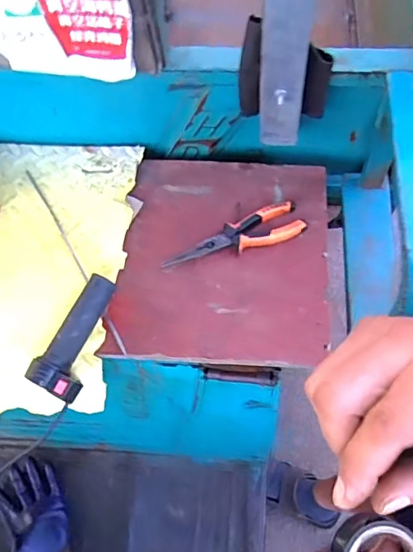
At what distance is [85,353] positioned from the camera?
0.599 metres

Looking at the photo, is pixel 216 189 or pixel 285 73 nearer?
pixel 285 73

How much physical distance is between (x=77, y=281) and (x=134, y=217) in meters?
0.122

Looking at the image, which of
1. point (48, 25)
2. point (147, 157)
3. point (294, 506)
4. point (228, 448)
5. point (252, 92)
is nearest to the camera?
point (48, 25)

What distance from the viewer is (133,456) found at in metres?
0.932

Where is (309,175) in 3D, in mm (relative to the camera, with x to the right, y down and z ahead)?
(149, -143, 688)

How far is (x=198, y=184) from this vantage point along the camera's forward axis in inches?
27.61

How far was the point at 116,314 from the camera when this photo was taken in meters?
0.624

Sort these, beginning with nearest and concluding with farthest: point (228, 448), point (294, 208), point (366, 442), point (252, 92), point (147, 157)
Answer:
point (366, 442) → point (252, 92) → point (294, 208) → point (147, 157) → point (228, 448)

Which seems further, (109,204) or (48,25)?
(109,204)

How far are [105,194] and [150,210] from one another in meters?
0.066

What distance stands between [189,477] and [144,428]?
190 mm

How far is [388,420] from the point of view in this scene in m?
0.220

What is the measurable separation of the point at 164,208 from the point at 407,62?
1.188 ft

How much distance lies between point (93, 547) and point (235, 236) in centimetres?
62.6

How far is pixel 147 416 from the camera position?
74.1 cm

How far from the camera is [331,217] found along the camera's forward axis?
0.829 m

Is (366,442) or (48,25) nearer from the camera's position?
(366,442)

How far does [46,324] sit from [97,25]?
354 millimetres

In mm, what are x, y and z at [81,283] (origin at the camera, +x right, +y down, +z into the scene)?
(-158, 10, 635)

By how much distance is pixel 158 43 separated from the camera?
0.563m

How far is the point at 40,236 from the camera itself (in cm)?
66.8

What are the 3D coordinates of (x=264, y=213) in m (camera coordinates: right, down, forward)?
(0.081, -0.085, 0.663)
